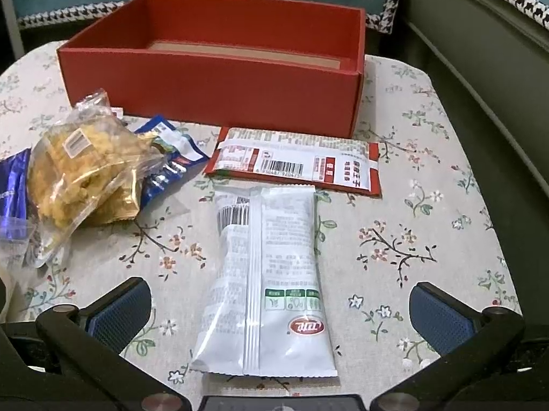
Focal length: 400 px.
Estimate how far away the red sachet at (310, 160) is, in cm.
32.0
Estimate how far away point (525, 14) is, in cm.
32.6
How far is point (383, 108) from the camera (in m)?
0.390
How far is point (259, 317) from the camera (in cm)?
20.2
